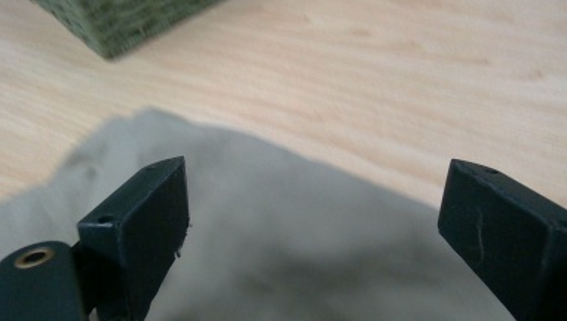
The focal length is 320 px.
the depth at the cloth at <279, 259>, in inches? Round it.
The camera is 5 inches from the cloth at <279, 259>.
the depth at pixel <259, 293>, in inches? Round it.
The camera is 5 inches from pixel <259, 293>.
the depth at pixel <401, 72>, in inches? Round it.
The camera is 8 inches from pixel <401, 72>.
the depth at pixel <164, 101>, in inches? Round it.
The camera is 8 inches from pixel <164, 101>.
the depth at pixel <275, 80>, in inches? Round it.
The camera is 8 inches from pixel <275, 80>.
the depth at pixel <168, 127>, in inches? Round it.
The camera is 6 inches from pixel <168, 127>.
